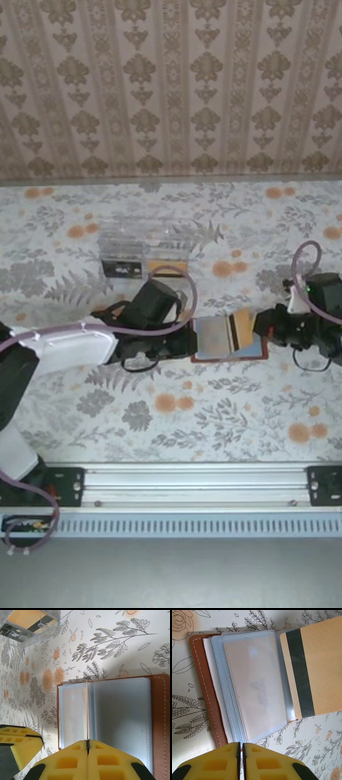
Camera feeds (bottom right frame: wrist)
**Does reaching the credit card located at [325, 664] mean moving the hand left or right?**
Right.

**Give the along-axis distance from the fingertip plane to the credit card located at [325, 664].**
Around 6.1 cm.

